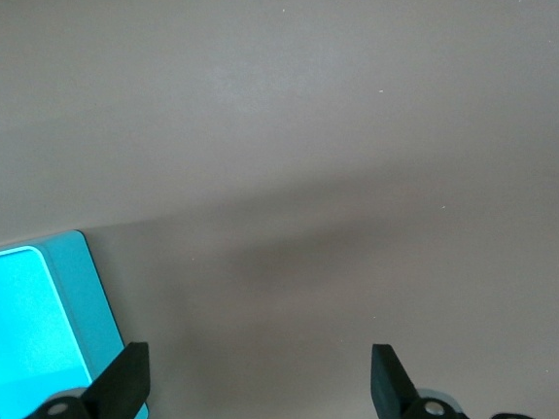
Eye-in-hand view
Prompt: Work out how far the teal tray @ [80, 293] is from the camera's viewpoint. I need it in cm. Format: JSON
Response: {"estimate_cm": 46.3}

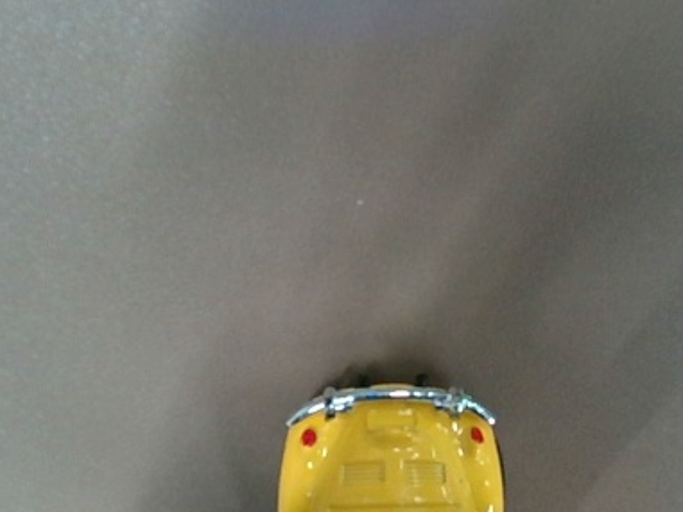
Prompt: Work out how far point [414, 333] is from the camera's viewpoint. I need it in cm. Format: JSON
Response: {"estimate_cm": 14.2}

